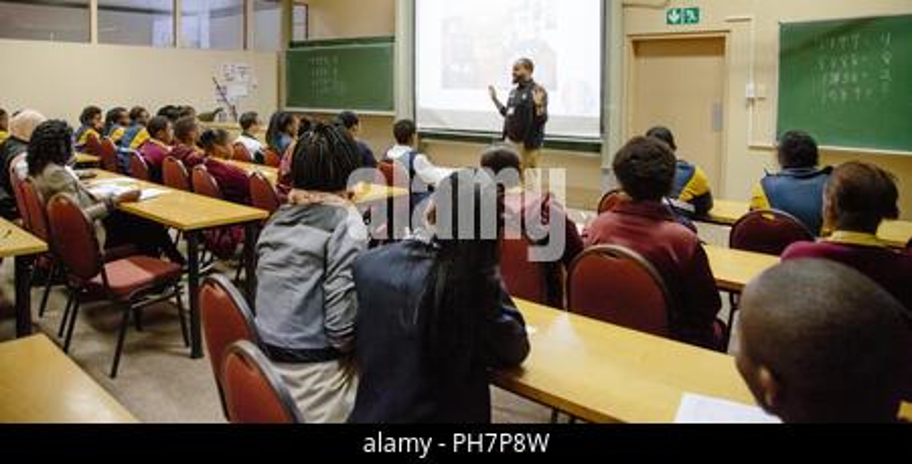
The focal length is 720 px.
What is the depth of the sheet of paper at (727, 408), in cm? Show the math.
Edges: (673, 421), (781, 421)
Actual span ≈ 21.4 cm
Span in pixels = 781 − 673 = 108 px
Distance from the camera = focal length × actual span ÷ span in pixels = 720 × 21.4 ÷ 108 = 142.7 cm
